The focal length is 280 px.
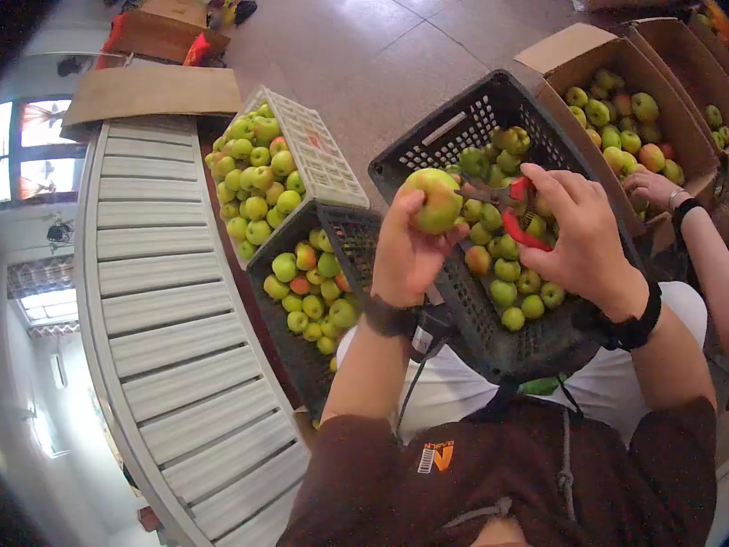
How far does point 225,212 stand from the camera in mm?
801

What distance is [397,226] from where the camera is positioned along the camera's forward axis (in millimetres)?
252

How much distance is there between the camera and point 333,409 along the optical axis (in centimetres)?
33.8

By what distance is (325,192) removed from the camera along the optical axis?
27.69 inches

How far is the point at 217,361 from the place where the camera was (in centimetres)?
82.8

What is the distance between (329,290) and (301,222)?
0.661 ft

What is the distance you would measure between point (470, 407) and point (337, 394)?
223 millimetres

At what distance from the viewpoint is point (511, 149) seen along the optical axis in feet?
1.704

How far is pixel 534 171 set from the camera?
0.663 ft

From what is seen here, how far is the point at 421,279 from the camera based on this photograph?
0.940ft

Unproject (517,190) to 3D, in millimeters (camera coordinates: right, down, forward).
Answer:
(135, -75, 214)

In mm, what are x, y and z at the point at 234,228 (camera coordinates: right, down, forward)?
(-388, -133, 766)

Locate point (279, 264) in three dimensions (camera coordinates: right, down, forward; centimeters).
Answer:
(-23.3, -2.5, 74.7)

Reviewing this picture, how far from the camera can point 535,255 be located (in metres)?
0.214

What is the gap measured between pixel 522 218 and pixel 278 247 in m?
0.663
